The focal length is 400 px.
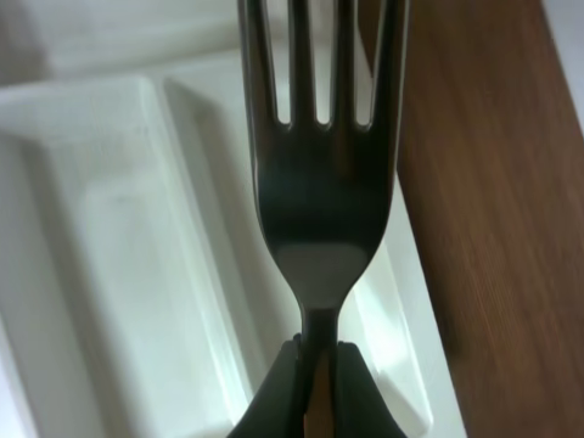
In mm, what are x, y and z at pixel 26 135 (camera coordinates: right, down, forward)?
(-142, -45, 219)

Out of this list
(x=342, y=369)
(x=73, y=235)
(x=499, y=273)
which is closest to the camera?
(x=342, y=369)

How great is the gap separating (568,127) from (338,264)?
1.119ft

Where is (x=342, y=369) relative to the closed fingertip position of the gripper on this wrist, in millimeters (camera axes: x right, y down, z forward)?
(4, -5, -18)

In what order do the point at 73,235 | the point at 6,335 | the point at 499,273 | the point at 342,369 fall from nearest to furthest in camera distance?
the point at 342,369 < the point at 6,335 < the point at 73,235 < the point at 499,273

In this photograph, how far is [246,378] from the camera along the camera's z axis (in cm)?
22.2

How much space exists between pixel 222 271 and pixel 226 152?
0.262ft

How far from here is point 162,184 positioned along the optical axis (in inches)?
10.10

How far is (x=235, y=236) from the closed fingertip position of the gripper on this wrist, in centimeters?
16.5

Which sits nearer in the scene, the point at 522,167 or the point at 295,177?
the point at 295,177

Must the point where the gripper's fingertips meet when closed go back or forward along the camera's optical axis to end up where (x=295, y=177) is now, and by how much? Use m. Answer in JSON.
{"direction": "back", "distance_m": 0.017}

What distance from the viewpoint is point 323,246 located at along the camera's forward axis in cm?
8.1

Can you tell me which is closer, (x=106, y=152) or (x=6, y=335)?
(x=6, y=335)

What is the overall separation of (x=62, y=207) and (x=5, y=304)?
0.197 ft

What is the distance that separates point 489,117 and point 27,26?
32.6 centimetres

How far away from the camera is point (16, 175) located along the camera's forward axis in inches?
8.71

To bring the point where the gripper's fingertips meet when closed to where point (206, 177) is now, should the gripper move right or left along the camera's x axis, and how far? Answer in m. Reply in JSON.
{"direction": "left", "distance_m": 0.057}

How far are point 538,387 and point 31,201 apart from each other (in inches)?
14.93

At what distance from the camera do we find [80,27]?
252mm

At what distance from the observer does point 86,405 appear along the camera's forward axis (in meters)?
0.23

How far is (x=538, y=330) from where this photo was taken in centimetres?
30.5

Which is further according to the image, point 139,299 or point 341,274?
point 139,299

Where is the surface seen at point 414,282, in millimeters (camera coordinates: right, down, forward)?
(74, 39, 234)

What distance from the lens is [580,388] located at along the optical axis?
31.0cm

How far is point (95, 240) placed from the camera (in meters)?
0.25

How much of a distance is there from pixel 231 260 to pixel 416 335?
121 mm

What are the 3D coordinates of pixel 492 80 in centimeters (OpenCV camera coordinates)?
(16.3, -11.2, 31.0)
